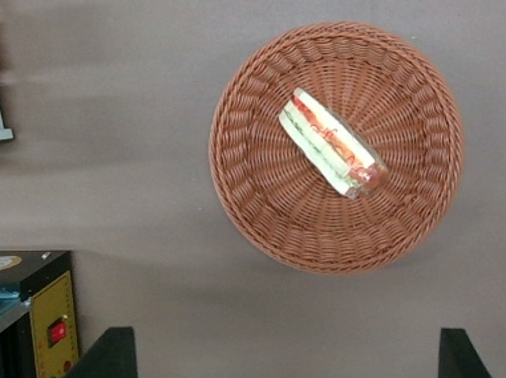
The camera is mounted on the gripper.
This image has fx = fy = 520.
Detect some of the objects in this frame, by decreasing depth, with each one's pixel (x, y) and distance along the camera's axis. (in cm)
brown wicker basket: [388, 90]; 59.8 cm
plastic wrapped bread: [352, 167]; 53.7 cm

